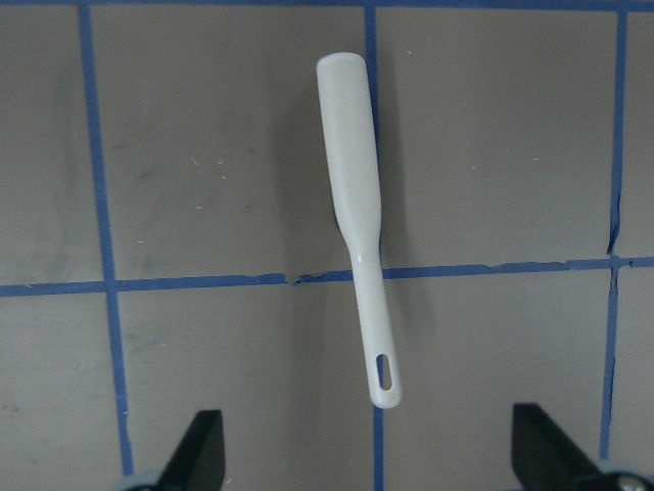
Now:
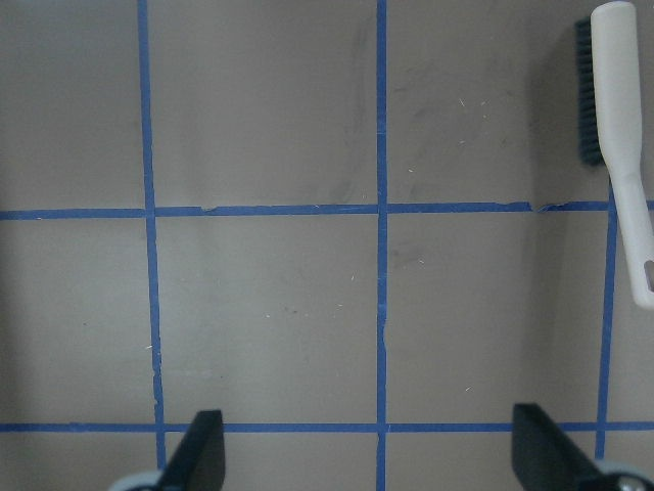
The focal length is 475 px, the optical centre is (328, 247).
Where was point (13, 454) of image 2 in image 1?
out of view
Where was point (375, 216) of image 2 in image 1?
[102, 295]
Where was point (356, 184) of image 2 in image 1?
[75, 259]
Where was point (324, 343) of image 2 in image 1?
[55, 442]
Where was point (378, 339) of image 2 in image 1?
[120, 433]
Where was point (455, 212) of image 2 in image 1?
[197, 287]
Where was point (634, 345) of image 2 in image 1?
[407, 421]
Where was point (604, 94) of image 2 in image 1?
[336, 160]
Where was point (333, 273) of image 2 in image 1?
[58, 363]
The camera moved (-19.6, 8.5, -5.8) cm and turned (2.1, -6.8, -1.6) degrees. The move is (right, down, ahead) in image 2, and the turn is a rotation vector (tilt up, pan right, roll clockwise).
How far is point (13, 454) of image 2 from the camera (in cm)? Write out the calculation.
Match in image 1: out of view, so can't triangulate
Depth by eye ≈ 53.1 cm
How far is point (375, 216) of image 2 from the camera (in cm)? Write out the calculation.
Match in image 1: (102, 295)
Lens distortion: small
With the camera's turn undone = (102, 295) rotated by (-2.1, 6.8, 1.6) degrees = (166, 305)
Parallax in x = 166 − 375 = -209 px
Pixels from centre = 166 − 328 = -162 px
Depth = (focal length × move right − pixels from centre × move ahead) ÷ parallax = (475 × (-19.6) − (-162) × (-5.8)) ÷ (-209) = (-9310 − 939.6) ÷ (-209) = -10249.6 ÷ (-209) = 49.0 cm
